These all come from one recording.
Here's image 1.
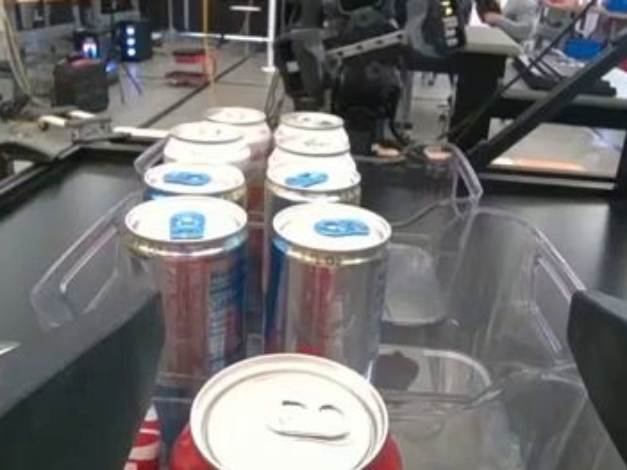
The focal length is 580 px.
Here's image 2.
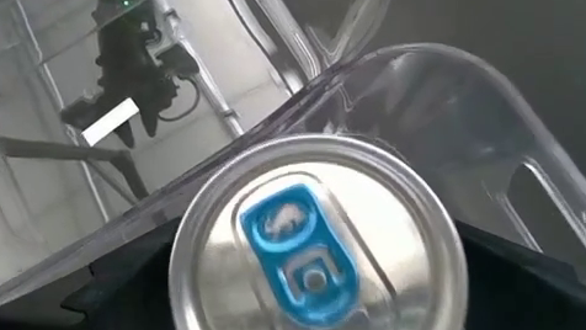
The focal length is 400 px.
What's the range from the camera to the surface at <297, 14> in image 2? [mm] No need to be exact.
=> 224 mm
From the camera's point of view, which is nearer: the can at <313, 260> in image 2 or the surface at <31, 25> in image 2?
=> the can at <313, 260> in image 2
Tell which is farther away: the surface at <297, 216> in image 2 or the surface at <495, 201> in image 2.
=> the surface at <495, 201> in image 2
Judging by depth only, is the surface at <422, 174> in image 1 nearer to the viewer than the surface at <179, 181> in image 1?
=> no
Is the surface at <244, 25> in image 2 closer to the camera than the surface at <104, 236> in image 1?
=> yes
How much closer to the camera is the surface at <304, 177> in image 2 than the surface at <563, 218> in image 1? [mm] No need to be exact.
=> 579 mm
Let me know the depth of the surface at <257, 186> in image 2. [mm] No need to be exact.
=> 81 mm
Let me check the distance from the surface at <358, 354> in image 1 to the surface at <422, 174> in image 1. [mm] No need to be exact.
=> 348 mm
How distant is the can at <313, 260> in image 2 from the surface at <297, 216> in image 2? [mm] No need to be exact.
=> 9 mm
